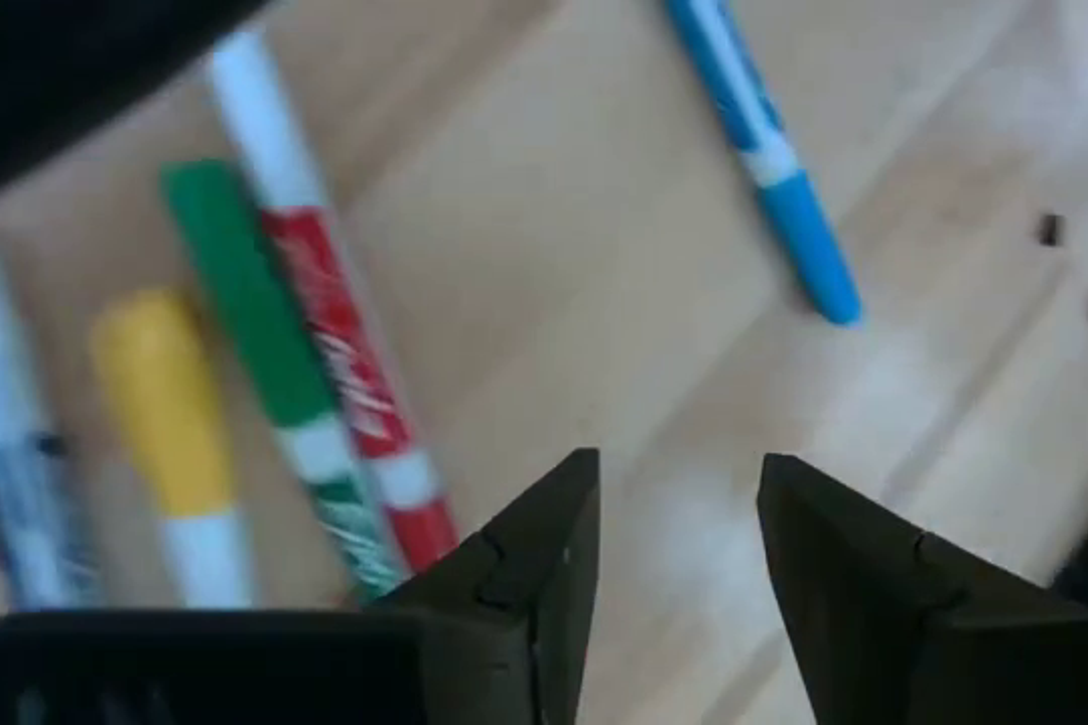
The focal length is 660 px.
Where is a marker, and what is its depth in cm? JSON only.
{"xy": [752, 127], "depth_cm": 14.5}
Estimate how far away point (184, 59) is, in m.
0.102
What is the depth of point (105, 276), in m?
0.105
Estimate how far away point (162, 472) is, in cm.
10.9
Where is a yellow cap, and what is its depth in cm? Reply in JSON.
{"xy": [148, 349], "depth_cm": 10.4}
